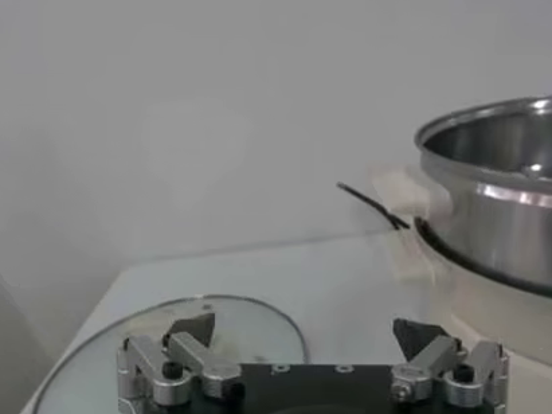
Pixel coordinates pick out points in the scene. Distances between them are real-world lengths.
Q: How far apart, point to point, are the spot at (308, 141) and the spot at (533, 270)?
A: 17.1 inches
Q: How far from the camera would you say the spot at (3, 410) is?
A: 33.4 inches
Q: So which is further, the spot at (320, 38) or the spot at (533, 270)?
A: the spot at (320, 38)
